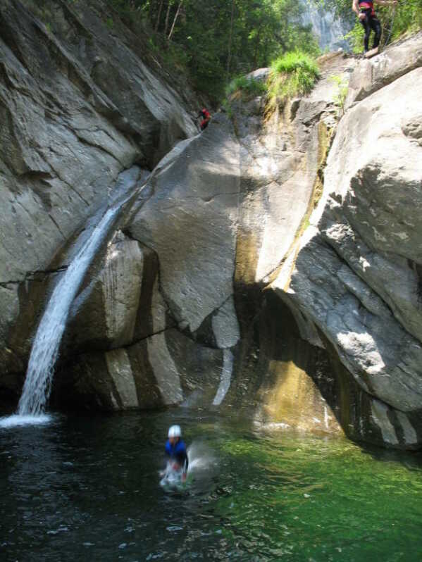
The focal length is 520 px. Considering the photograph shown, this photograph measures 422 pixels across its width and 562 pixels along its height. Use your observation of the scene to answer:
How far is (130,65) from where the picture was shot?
1894 cm

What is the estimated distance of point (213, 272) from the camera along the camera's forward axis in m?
11.4

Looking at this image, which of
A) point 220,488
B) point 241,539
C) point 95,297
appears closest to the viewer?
point 241,539

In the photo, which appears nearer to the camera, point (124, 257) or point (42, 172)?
point (124, 257)

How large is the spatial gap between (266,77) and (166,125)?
5.27 meters

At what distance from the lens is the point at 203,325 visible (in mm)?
11227

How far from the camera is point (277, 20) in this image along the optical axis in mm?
30656

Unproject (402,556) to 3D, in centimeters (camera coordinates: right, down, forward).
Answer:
(199, 285, 544)

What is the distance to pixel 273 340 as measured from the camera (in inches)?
420

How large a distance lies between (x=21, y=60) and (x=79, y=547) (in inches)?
520

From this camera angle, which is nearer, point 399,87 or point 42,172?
point 399,87

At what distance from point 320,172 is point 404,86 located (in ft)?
10.5

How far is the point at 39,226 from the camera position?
1243 centimetres

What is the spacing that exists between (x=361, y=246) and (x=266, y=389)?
350cm

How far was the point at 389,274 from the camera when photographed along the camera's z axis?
8117mm

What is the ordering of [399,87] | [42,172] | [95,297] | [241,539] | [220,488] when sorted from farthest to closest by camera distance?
1. [42,172]
2. [95,297]
3. [399,87]
4. [220,488]
5. [241,539]

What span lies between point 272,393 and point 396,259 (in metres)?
3.71

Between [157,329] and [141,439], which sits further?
[157,329]

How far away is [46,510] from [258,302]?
6.02 metres

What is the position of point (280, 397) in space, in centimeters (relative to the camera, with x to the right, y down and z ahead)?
(133, 224, 1009)

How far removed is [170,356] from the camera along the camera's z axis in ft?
36.4

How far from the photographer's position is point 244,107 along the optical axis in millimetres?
13531

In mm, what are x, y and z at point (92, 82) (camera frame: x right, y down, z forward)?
(-3759, -6299, 16672)
